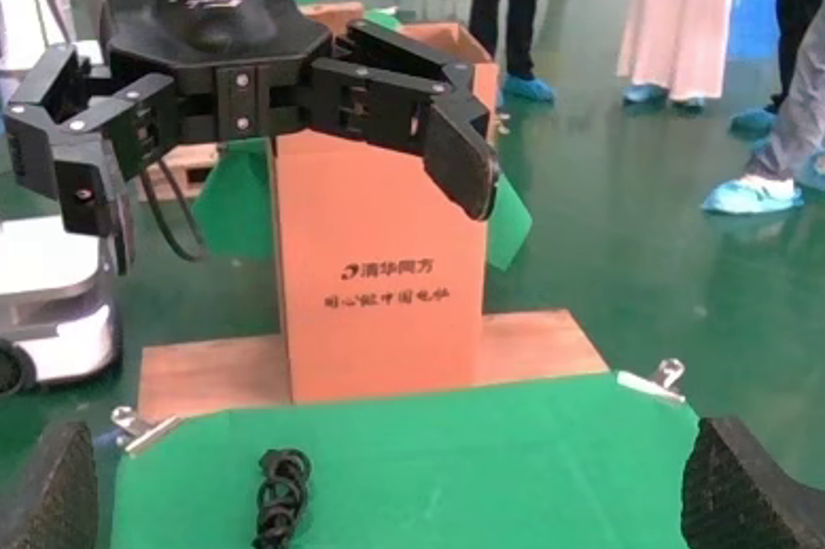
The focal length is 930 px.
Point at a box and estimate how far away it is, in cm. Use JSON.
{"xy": [378, 244], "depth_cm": 121.7}
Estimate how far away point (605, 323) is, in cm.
180.2
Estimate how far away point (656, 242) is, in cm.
208.8
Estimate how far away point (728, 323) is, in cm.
177.9
